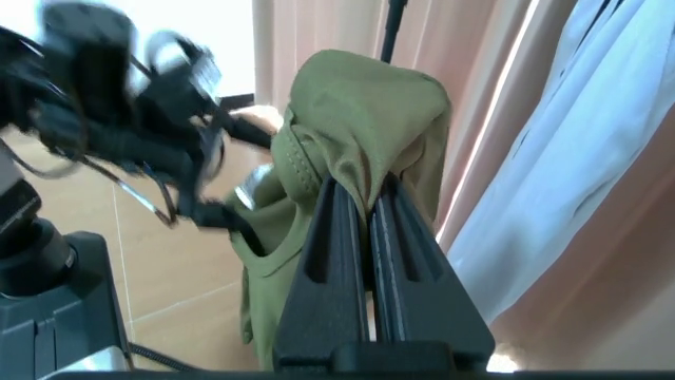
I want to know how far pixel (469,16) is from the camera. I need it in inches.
About 22.3 in
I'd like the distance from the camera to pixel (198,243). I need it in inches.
About 46.9 in
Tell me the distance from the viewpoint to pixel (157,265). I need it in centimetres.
About 111.3 cm
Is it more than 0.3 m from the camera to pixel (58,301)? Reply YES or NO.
YES
